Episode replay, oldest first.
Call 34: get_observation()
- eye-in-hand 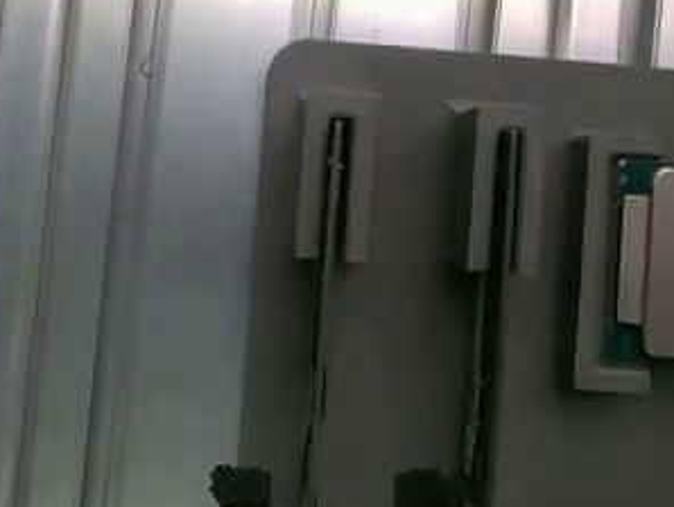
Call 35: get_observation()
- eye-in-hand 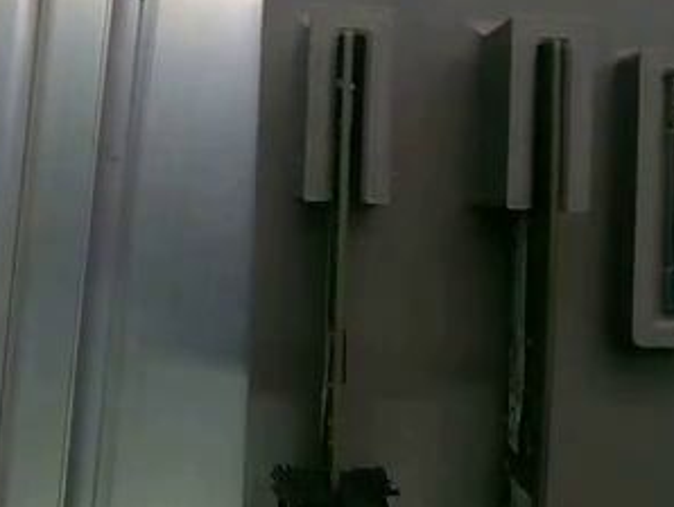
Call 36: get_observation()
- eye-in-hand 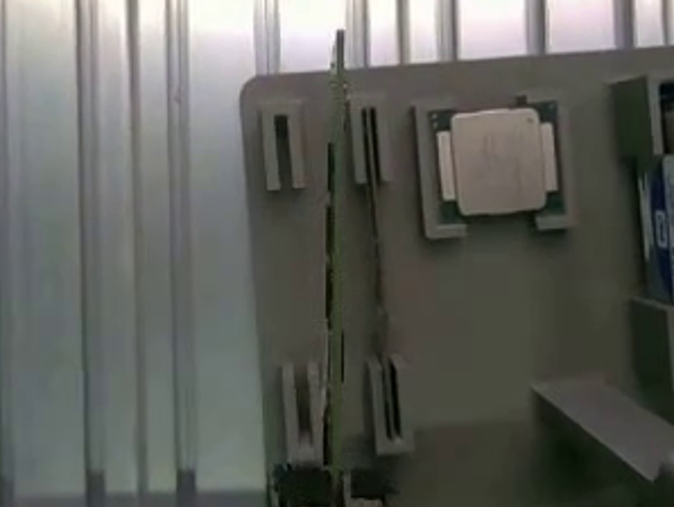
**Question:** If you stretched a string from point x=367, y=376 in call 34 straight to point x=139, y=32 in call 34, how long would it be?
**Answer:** About 4 inches

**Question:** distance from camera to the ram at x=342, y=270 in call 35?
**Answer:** About 7 inches

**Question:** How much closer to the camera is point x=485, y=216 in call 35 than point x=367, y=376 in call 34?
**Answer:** 1 inch

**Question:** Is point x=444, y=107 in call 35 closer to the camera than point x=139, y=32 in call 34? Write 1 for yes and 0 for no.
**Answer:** 1

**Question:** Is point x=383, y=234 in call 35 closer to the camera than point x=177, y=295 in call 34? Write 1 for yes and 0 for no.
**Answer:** 1

